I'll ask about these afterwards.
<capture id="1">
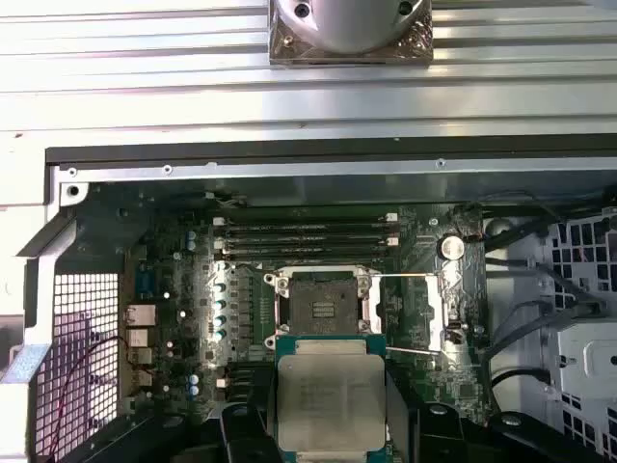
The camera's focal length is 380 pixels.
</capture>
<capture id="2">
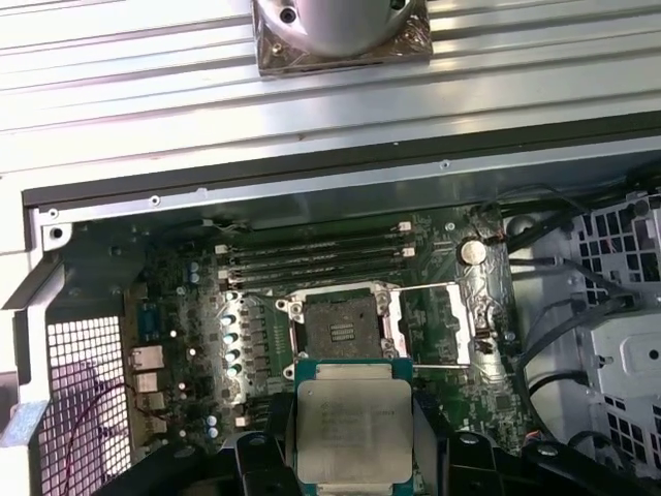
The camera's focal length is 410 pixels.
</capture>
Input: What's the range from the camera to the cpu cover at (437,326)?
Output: 33.3 centimetres from the camera.
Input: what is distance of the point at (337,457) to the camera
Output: 15.3 centimetres from the camera.
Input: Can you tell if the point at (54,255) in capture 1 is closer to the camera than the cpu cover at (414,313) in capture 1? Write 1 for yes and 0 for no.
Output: 1
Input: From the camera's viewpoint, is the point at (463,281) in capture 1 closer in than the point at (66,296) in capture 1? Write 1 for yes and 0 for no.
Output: 0
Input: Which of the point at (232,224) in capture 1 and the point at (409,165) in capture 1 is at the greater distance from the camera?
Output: It's the point at (232,224) in capture 1.
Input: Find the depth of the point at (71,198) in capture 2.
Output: 19.5 centimetres or so.
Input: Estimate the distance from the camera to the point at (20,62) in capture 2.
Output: The point at (20,62) in capture 2 sits about 37.2 centimetres away.
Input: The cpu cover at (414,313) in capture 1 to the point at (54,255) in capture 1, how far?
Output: Just about 26.9 centimetres.
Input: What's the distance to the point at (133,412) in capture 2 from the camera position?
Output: Looks like 30.2 centimetres.
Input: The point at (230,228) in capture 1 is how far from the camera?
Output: About 33.7 centimetres.
